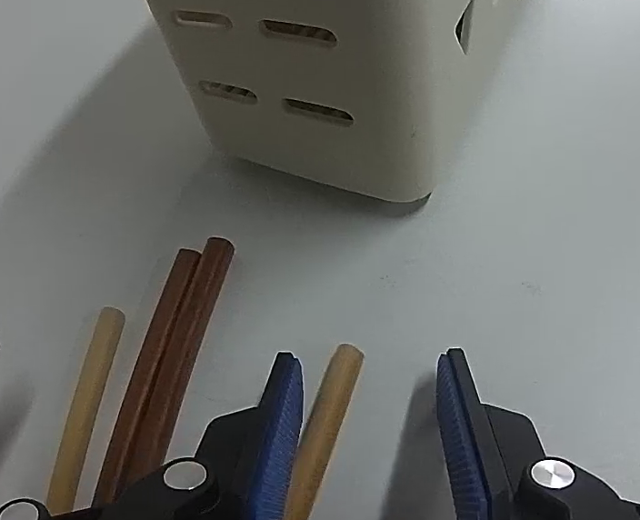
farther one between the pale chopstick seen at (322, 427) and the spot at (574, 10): spot at (574, 10)
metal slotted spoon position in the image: Not visible
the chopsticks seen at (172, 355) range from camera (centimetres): 13.3
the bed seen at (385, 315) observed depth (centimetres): Not found
